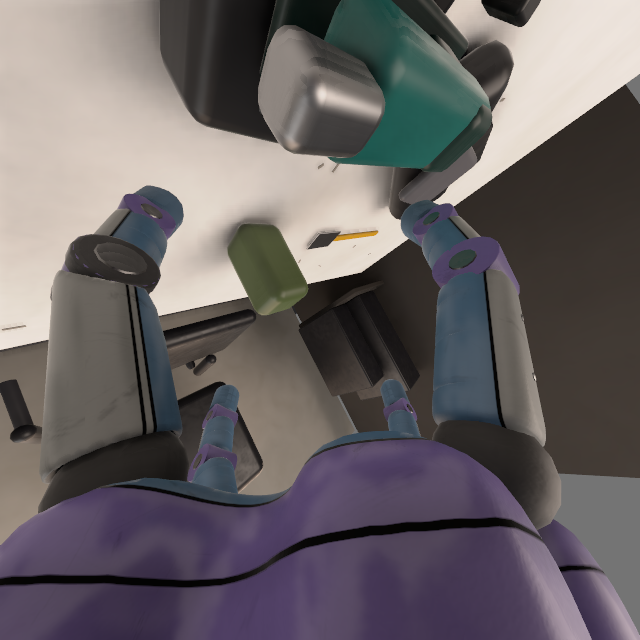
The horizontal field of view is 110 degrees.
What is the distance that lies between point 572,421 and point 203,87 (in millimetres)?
2179

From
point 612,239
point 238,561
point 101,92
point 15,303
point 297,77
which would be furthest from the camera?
point 612,239

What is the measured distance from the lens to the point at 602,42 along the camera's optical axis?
339 mm

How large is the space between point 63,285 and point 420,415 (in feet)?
7.742

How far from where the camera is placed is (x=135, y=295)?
0.065 m

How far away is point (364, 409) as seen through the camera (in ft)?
7.978

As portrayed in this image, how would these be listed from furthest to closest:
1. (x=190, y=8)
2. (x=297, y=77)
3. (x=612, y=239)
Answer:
(x=612, y=239), (x=190, y=8), (x=297, y=77)

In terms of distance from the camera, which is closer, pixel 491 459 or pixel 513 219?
pixel 491 459

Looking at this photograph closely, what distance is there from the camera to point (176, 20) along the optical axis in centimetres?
10.9

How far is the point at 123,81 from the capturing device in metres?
0.142

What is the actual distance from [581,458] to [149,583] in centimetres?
229.8

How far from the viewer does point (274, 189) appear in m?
0.292

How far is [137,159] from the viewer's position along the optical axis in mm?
185

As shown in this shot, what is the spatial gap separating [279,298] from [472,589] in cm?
30.0

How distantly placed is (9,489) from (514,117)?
2.804 m

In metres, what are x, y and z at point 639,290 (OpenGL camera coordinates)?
(1.560, 0.144, -1.096)

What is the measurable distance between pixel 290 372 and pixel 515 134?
109.49 inches

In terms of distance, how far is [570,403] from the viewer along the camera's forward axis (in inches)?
53.66

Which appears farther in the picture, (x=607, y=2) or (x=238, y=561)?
(x=607, y=2)

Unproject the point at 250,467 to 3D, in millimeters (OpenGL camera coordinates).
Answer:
(-480, -1018, -1549)

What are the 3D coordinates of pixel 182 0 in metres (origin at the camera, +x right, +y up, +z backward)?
(-0.062, 0.144, -0.101)

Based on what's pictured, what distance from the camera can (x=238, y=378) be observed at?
247.0 cm

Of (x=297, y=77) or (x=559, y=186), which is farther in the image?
(x=559, y=186)
